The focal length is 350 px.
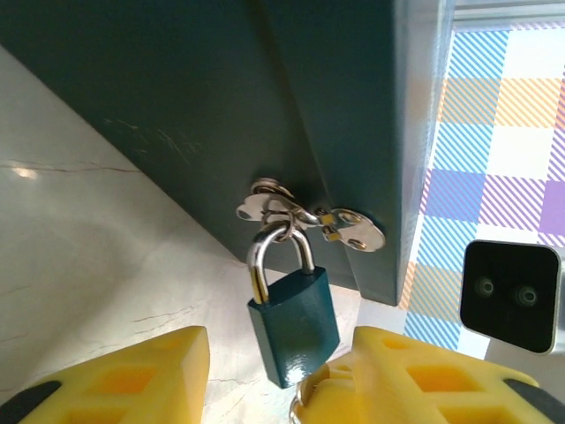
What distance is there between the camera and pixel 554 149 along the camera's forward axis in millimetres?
572

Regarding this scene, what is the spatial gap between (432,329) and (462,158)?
30.9cm

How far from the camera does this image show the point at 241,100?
0.06 meters

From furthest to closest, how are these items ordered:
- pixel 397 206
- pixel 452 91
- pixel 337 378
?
pixel 452 91, pixel 337 378, pixel 397 206

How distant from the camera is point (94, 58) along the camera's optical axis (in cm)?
6.2

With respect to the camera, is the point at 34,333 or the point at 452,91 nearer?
the point at 34,333

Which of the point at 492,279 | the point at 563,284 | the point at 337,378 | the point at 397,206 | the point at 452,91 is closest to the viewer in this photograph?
the point at 397,206

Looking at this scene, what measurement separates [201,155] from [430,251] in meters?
0.62

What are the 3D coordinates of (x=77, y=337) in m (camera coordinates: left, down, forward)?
(0.053, 0.033, 0.091)

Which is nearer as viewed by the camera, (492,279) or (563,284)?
(563,284)

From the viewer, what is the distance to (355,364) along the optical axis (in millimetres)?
87

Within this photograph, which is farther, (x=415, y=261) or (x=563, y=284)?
(x=415, y=261)

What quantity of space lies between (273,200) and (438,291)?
1.998 feet

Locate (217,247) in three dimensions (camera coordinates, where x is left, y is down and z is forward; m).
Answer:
(0.025, 0.015, 0.148)

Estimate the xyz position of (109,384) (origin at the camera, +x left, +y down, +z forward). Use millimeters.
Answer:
(33, 34, 67)

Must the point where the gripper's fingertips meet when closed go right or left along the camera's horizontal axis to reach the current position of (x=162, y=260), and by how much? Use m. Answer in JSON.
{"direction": "left", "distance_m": 0.040}

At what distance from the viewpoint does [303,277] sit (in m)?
0.10

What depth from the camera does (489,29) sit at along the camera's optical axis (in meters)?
0.63

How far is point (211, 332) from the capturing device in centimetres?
15.5

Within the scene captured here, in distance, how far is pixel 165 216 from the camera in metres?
0.12

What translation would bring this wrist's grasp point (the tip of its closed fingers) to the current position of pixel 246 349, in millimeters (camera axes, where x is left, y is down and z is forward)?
(18, 41, 100)

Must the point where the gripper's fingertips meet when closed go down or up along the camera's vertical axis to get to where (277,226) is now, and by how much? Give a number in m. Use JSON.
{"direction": "up", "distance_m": 0.032}

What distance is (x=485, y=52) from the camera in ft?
2.07

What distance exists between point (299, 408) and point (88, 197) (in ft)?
0.28

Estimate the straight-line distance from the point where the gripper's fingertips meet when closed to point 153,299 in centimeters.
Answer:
4.9

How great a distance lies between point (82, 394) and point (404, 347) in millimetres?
64

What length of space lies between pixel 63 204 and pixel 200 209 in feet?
0.14
